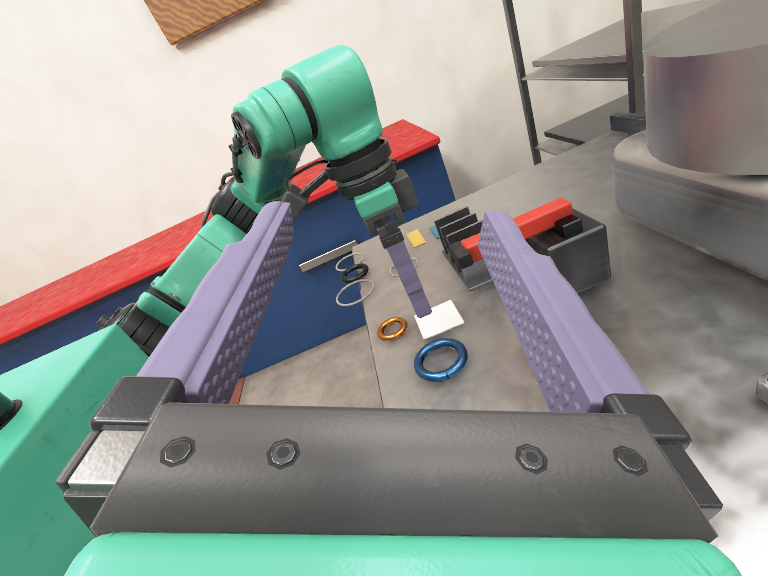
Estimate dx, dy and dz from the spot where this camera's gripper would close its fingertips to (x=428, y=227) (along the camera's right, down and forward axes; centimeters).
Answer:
(13.9, -16.4, 104.5)

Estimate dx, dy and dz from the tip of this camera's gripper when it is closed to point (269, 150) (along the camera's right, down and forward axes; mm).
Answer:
(-99, -90, 162)

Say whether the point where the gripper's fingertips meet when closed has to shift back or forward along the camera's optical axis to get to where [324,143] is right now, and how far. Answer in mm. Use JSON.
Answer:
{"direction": "forward", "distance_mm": 188}

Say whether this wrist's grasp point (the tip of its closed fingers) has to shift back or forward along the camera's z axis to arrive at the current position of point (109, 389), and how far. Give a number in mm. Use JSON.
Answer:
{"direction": "forward", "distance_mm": 228}

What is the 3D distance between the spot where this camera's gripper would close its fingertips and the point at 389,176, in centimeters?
22.8

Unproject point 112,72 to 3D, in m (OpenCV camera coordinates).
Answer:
(-1.734, -1.376, 2.448)

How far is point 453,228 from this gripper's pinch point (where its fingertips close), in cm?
78.2

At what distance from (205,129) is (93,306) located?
1.373 meters

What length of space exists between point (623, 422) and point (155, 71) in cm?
318.8

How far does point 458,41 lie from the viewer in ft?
8.717

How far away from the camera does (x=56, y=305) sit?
220.7 centimetres

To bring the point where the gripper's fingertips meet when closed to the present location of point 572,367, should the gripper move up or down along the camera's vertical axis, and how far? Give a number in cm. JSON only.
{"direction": "down", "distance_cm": 4.6}

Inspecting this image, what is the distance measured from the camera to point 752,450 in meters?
0.423

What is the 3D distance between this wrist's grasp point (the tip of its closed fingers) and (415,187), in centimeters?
204.4

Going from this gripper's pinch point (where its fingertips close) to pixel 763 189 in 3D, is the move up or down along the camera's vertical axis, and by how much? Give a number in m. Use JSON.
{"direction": "up", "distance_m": 0.104}

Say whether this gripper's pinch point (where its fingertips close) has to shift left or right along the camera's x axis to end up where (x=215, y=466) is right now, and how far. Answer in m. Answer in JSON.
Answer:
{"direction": "left", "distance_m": 0.025}

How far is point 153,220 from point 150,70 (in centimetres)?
102.5

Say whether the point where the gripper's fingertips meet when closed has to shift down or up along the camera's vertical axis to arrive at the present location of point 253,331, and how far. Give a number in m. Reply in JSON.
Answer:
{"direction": "down", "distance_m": 0.040}

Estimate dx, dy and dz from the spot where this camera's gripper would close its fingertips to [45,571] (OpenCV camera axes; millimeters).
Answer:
(-247, 233, 112)

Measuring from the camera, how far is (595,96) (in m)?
2.974
